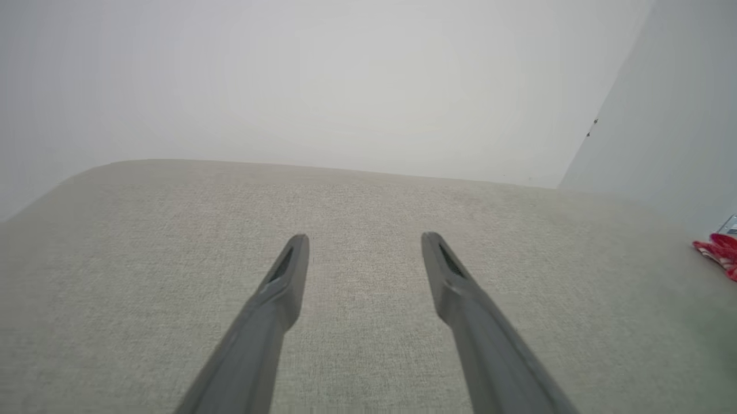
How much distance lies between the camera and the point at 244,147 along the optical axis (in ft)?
1.933

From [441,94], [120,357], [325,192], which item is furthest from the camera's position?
[441,94]

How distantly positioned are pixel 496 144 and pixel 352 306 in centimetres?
59.9

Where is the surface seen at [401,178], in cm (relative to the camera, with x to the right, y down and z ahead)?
(5.7, -2.9, 47.2)

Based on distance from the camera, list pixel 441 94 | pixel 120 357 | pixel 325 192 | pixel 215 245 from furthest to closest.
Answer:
pixel 441 94
pixel 325 192
pixel 215 245
pixel 120 357

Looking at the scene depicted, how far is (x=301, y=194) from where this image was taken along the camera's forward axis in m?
0.381

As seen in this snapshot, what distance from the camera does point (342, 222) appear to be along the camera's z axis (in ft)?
1.087

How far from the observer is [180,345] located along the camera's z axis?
0.634 feet

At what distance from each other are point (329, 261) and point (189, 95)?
46.0 centimetres

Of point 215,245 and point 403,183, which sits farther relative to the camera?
point 403,183

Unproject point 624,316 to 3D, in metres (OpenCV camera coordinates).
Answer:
(0.255, 0.121, 0.267)

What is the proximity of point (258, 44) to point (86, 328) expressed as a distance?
1.539 ft

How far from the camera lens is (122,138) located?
54.3 cm

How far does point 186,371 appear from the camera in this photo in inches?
7.14

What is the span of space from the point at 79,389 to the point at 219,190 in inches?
9.63

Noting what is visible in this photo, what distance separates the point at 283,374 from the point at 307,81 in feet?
1.619

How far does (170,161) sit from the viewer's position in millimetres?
440

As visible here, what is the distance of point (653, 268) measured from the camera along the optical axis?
0.344 metres

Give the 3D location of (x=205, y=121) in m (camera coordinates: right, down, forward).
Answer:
(-0.317, -0.145, 0.551)

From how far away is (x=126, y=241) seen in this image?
27.3 cm

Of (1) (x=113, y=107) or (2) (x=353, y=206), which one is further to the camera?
(1) (x=113, y=107)

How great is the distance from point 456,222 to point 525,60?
44.7 cm
